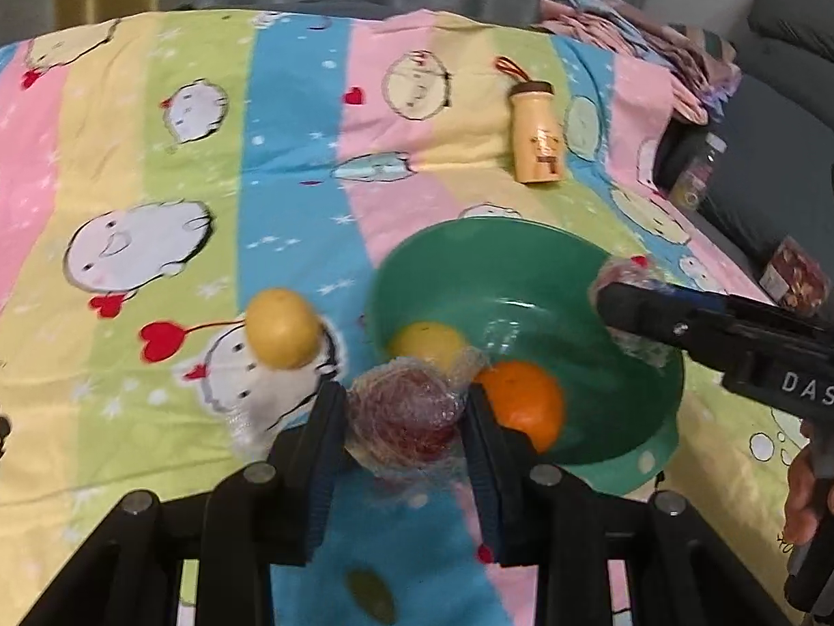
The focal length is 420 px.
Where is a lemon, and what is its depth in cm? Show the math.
Pixel: (283, 328)
Edge pixels: (283, 288), (283, 368)
Span in pixels = 368 - 288 = 80 px
Real span ≈ 5.4 cm
Depth = focal length * real span / span in pixels = 420 * 5.4 / 80 = 28.4 cm
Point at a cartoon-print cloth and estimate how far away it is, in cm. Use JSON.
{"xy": [151, 171], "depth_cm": 42.0}
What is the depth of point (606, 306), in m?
0.159
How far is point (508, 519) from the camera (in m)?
0.070
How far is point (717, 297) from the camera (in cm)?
16.2
